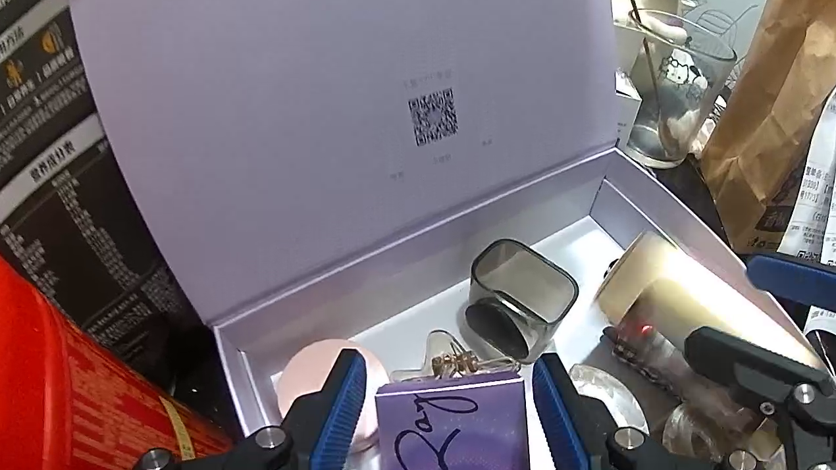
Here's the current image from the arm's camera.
1. If the arm must grab whichever item is horizontally nearer the left edge of the image, which does it take, the raised lid or the smoky grey cup?
the raised lid
2. After the smoky grey cup and the raised lid trade places, the smoky grey cup ends up on which side of where it started in the image, left or right?
left
3. If the items were numbered upward starting from the bottom of the picture, which of the raised lid or the smoky grey cup gets the smaller number?
the smoky grey cup
